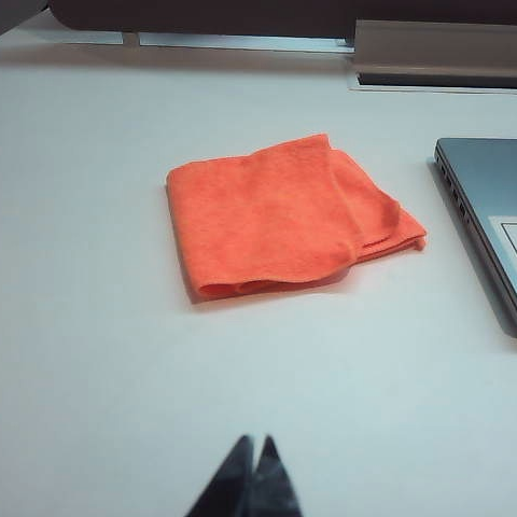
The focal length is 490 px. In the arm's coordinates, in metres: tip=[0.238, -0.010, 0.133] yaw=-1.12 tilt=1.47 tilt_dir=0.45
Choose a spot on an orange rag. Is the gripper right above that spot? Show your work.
Orange rag: pixel (284, 213)
Where the gripper would land: below the picture
Error right in the picture ≈ -0.008 m
Error up in the picture ≈ 0.253 m
Picture right, in the arm's axes = (cos(yaw), sin(yaw)) = (cos(-1.12), sin(-1.12)) = (0.436, -0.900)
Picture up, in the arm's axes = (-sin(yaw), cos(yaw)) = (0.900, 0.436)
Move = error right × picture right + error up × picture up = -0.008 × (0.436, -0.900) + 0.253 × (0.900, 0.436) = (0.224, 0.118) m
New position = tip + move = (0.238, -0.010) + (0.224, 0.118) = (0.462, 0.108) m
Distance to move = √(0.224² + 0.118²) = 0.253 m
Lined up (within 0.02 m)? 0.253 ≥ 0.02, so no
